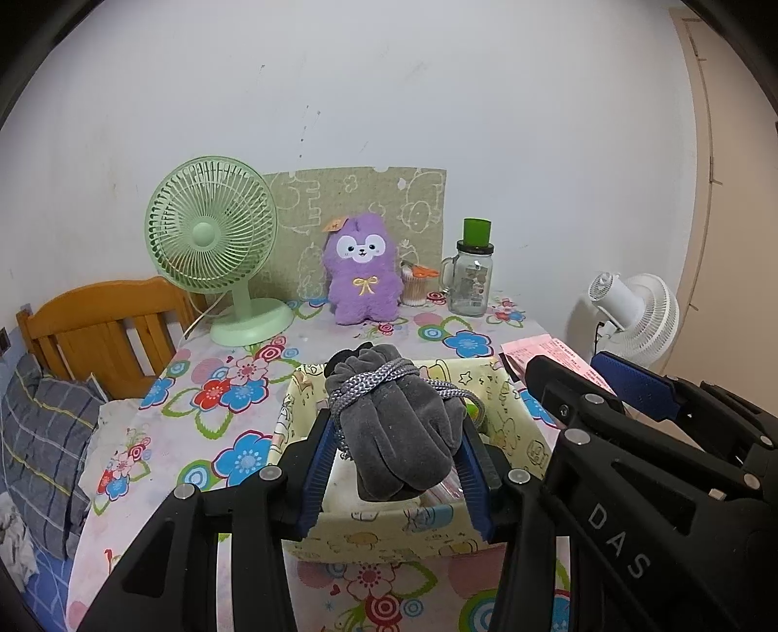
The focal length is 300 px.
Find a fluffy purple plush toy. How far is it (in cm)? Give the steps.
Pixel: (365, 288)
Edges: (330, 274), (394, 264)
Size in the image = √((394 - 330)² + (274 - 264)²) = 65 px
Physical size ≈ 12.4 cm
Depth = focal length × physical size / size in the image = 300 × 12.4 / 65 = 57.2 cm
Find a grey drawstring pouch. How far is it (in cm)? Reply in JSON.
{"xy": [401, 430], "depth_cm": 9.7}
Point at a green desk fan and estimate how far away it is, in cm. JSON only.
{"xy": [212, 222], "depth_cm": 34.4}
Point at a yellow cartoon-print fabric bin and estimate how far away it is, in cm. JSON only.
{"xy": [412, 534], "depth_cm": 15.8}
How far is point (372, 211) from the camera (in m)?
0.599
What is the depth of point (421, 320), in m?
0.572
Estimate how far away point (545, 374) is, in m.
0.115
